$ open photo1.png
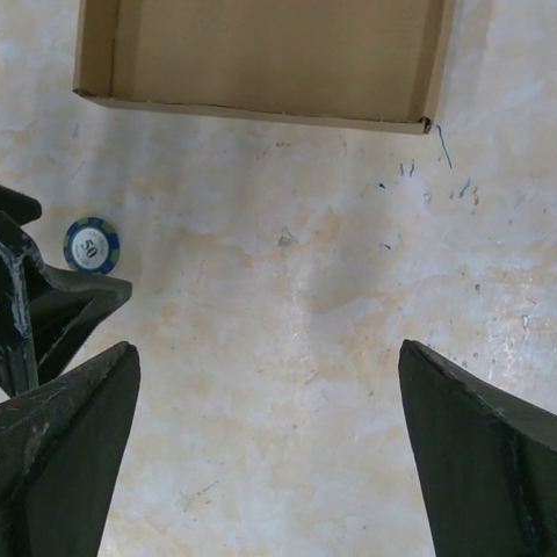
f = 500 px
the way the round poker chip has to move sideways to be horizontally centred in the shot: right.
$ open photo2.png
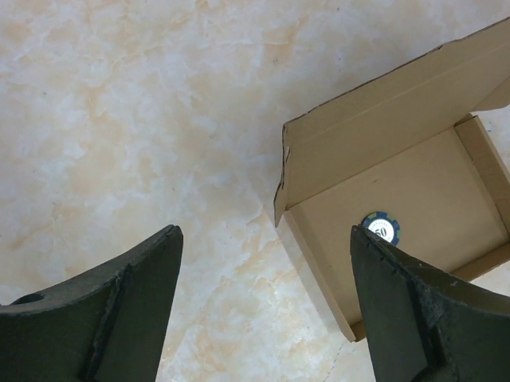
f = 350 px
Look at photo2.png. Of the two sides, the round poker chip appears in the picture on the right.
